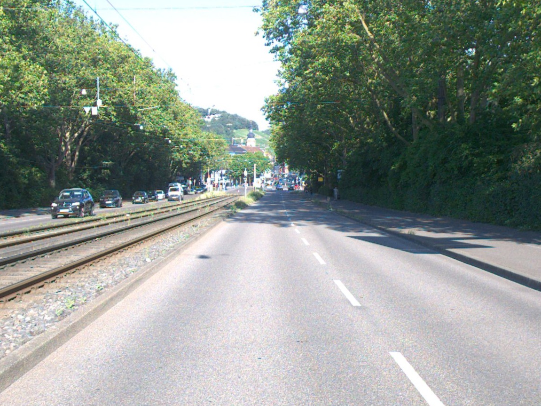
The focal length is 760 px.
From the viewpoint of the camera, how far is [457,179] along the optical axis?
37.4m

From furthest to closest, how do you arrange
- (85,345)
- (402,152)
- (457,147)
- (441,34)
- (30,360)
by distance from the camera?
1. (402,152)
2. (457,147)
3. (441,34)
4. (85,345)
5. (30,360)

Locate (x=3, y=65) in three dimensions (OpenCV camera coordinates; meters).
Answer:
(-13.55, -6.65, 38.79)

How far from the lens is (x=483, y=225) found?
28.0 metres

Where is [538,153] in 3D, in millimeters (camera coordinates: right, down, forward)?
(9716, -1717, 27335)

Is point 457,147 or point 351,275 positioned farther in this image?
point 457,147

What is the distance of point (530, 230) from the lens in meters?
24.2

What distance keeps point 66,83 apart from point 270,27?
36767mm

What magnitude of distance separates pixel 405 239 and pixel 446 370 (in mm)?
18253

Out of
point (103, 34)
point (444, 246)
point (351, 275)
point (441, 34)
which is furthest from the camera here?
point (103, 34)

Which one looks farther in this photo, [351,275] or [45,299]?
[351,275]

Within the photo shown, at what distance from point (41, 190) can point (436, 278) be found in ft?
196

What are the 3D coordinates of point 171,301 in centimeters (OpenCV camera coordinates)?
(-136, 129, 1050)

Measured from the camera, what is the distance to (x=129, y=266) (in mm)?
14003

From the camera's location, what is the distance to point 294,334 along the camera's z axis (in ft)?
26.1

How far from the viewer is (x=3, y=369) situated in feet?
19.2

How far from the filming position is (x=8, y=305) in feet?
31.9

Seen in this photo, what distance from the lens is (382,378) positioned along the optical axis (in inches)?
239

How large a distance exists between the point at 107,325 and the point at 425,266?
28.3 ft

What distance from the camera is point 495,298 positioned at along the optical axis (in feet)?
36.6

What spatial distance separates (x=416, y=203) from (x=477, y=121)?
1350cm

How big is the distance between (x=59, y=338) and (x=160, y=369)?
136 centimetres

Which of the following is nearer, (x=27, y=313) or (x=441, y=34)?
(x=27, y=313)
